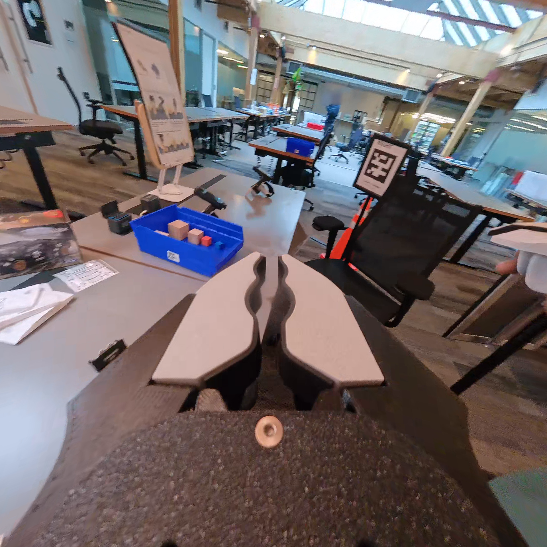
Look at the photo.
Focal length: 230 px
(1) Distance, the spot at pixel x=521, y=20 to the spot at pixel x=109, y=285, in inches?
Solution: Around 325.6 inches.
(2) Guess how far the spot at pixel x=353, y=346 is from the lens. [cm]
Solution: Estimated at 7.3 centimeters.
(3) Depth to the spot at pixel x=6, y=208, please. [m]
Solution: 2.007 meters, roughly.
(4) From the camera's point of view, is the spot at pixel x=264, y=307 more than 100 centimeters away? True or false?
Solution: false
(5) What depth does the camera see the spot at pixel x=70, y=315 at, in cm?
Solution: Its depth is about 52.5 centimeters.
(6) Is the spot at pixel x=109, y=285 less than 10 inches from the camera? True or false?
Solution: false
